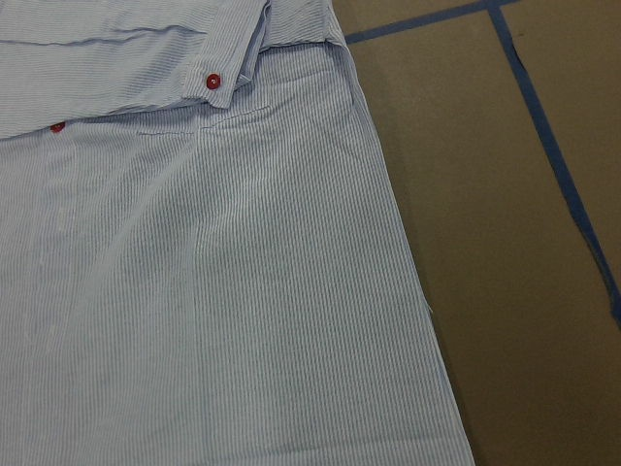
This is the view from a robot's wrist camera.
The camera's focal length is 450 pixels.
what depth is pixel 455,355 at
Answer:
About 11.1 inches
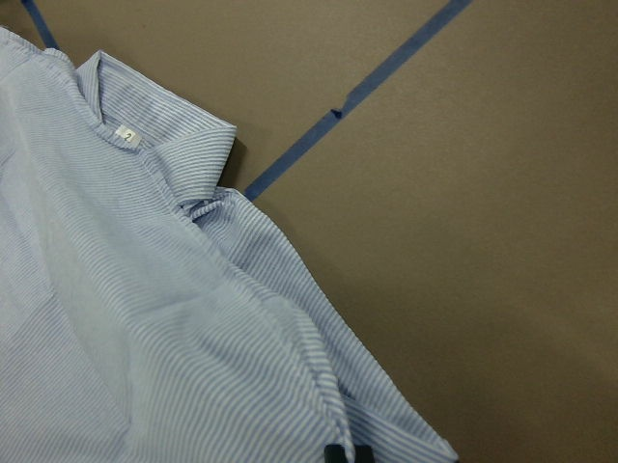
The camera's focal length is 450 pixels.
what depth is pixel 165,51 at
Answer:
About 12.8 inches
